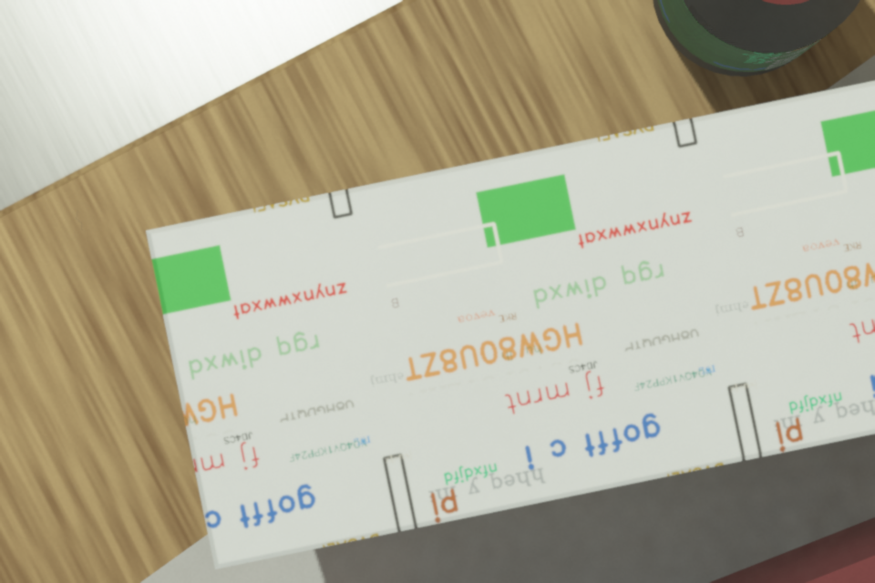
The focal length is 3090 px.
> Which is nearer to the camera, would you say: the surface at (119, 21) or the surface at (770, 241)?
the surface at (770, 241)
> Given 400 mm, is the surface at (788, 209) nearer the camera than that? Yes or no?
no
> How far is the surface at (243, 403) from where the picture was taken, in millimeters?
511 mm
> Estimate the distance between the camera and the surface at (349, 325). Use millimeters.
511 mm
> Please report the distance between the lens and the surface at (597, 289). Use millimeters.
511 mm
> In this picture, how far from the camera is the surface at (757, 65), in millimeters?
752 mm
> If you stretched a string from the surface at (788, 209) straight to the surface at (597, 289), how long would it be, in millimeters?
34 mm
